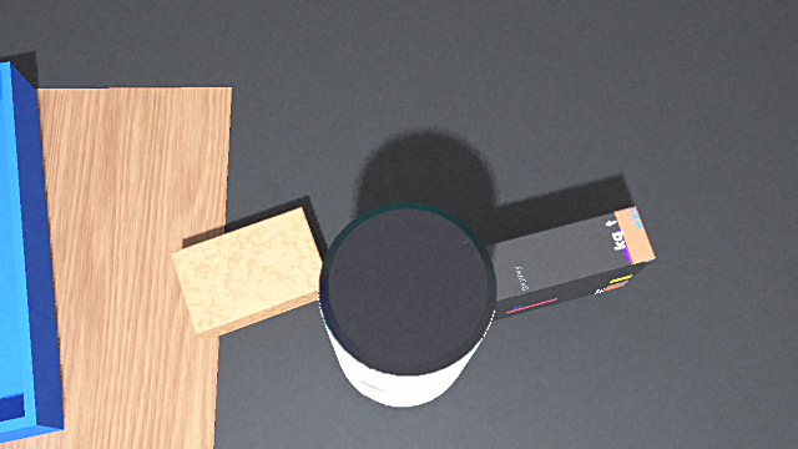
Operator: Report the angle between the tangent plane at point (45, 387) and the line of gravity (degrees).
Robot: 0
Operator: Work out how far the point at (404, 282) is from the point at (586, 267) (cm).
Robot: 11
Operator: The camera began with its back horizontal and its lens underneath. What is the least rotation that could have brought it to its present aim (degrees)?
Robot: 18
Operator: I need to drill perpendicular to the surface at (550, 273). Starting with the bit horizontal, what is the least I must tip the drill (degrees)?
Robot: 90
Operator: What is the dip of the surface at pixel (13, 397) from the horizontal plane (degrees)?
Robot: 0
